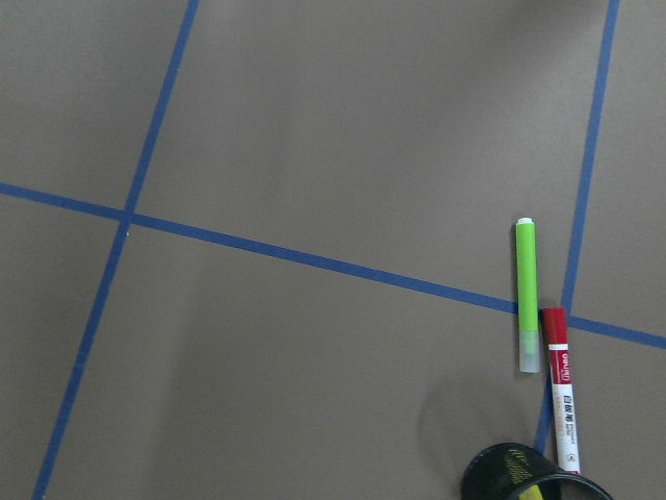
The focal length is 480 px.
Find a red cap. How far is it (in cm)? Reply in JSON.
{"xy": [554, 315], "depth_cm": 40.9}
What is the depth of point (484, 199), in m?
0.435
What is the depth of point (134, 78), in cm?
45.8
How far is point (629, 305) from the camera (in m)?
0.420
